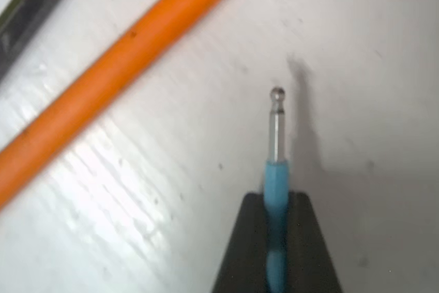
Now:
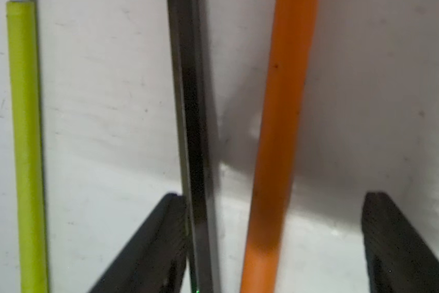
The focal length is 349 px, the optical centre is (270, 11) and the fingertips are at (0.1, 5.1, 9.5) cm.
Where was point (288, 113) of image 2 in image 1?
[114, 83]
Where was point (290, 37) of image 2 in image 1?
[163, 18]
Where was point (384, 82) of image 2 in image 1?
[210, 118]
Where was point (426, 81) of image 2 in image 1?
[242, 141]
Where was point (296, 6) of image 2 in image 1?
out of view
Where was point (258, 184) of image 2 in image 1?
[35, 129]
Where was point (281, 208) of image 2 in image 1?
[39, 167]
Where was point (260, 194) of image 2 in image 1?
[30, 140]
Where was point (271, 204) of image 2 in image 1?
[33, 157]
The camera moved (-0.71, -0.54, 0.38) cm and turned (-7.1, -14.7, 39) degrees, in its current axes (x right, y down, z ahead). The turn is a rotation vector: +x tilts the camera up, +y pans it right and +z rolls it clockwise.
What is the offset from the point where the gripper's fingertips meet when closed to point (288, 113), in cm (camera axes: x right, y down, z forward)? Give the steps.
Same point in image 1: (114, 83)
Lens distortion: small, but non-square pixels can throw off triangulation
Depth by eye ≈ 9.4 cm
Right of the camera ≈ 0.5 cm
Down from the camera ≈ 2.6 cm
Offset = (right, down, depth) − fingertips = (0.5, 2.6, 9.4) − (0.1, 5.1, 9.5) = (0.4, -2.5, -0.1) cm
Is that point where the fingertips would close? no
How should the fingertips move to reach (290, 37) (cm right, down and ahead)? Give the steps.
Same point in image 1: (163, 18)
Lens distortion: small
Corrected for the turn = (163, 18) rotated by (7.1, 14.7, -39) degrees = (262, 13)
Parallax in x = 262 − 290 = -28 px
Pixels from centre = 262 − 270 = -8 px
Depth = (focal length × move right − pixels from centre × move ahead) ÷ parallax = (349 × (-0.71) − (-8) × 0.38) ÷ (-28) = (-247.79 − (-3.04)) ÷ (-28) = -244.75 ÷ (-28) = 8.7 cm
Right of the camera = (x − centre x) × depth ÷ focal length = (290 − 270) × 8.7 ÷ 349 = 0.5 cm
Down from the camera = (y − centre y) × depth ÷ focal length = (37 − 11) × 8.7 ÷ 349 = 0.6 cm
Offset = (right, down, depth) − fingertips = (0.5, 0.6, 8.7) − (0.1, 5.1, 9.5) = (0.4, -4.5, -0.8) cm
Is that point where the fingertips would close? no
